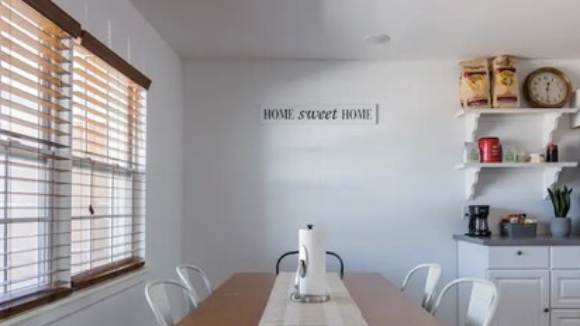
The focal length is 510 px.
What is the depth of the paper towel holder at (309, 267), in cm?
213.9
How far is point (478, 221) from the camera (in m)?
4.137
